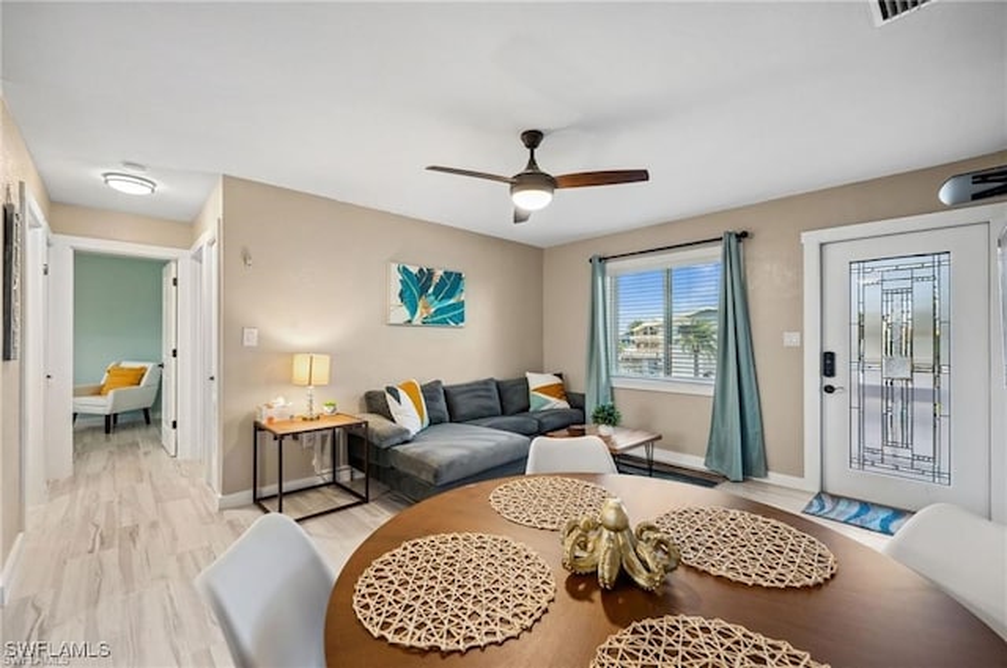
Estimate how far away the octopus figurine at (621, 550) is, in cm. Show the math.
Opposite edges: (562, 550), (679, 551)
Actual size ~ 27.2 cm
Apparent size = sqrt((679 - 562)**2 + (551 - 550)**2) = 117 px
Focal length ~ 440 px
Distance from the camera = focal length * actual size / apparent size = 440 * 27.2 / 117 = 102.3 cm
